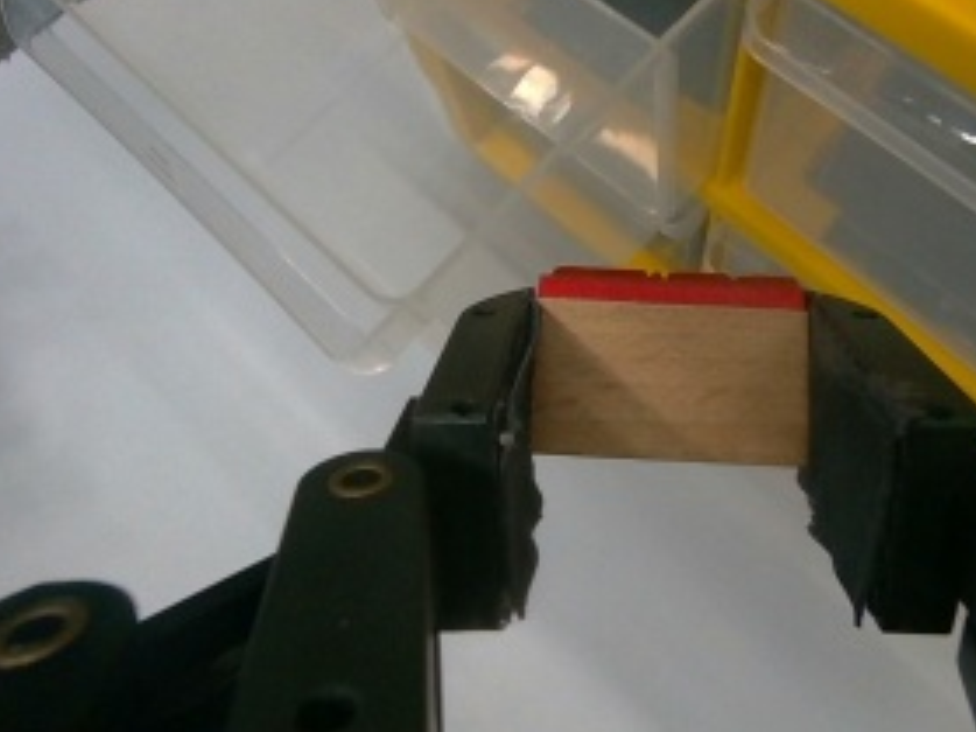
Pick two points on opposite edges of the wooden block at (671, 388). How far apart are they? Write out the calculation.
True size ~ 2.1 cm
Edge pixels: (668, 456), (676, 277)
Size in the image = sqrt((676 - 668)**2 + (456 - 277)**2) = 179 px
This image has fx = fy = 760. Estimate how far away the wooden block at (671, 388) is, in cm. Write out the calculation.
Depth = focal length * true size / size in the image = 760 * 2.1 / 179 = 8.9 cm
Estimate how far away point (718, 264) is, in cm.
24.2
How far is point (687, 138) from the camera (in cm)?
17.2
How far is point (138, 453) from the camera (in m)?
0.325
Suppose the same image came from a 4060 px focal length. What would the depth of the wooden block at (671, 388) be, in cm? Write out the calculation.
Depth = focal length * true size / size in the image = 4060 * 2.1 / 179 = 47.6 cm
